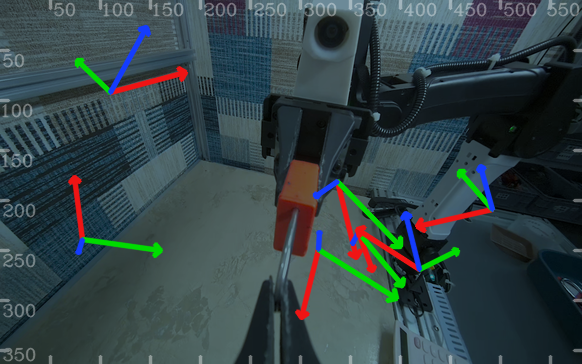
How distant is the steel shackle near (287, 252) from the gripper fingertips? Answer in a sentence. The steel shackle near (287, 252) sits 2 centimeters from the gripper's fingertips.
